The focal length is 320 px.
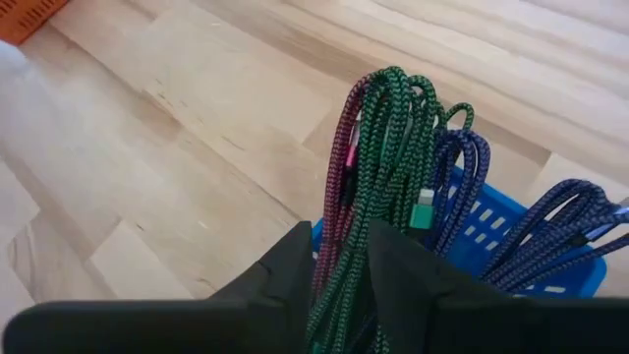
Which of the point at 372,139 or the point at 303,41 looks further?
the point at 303,41

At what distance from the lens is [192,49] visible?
0.321 m

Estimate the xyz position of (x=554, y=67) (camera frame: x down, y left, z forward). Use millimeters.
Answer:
(-83, -181, 234)

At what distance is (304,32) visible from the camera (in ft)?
0.978

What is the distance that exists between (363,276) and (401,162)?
0.167ft

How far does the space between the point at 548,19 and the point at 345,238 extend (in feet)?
0.832

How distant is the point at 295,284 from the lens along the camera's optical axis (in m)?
0.063

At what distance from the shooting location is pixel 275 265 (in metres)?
0.071

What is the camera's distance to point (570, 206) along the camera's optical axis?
5.34 inches

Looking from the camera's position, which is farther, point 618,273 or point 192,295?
point 192,295

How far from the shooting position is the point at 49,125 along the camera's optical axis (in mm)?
325

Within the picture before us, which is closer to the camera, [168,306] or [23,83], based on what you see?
[168,306]

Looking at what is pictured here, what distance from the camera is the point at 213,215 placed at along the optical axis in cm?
24.8

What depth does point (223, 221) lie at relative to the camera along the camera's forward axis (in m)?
0.245

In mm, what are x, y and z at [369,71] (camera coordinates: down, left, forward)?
(-91, -48, 267)

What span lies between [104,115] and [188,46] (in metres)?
0.108

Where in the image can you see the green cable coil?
(359, 212)

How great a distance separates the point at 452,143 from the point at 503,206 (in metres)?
0.041

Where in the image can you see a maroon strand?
(338, 187)
